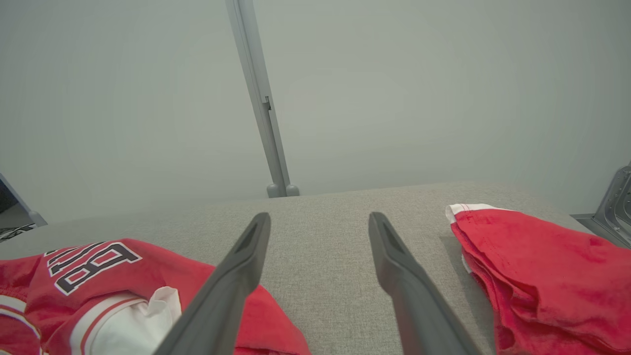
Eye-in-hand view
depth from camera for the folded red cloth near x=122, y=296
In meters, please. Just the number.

0.210

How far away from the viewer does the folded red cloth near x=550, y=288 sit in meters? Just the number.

0.169

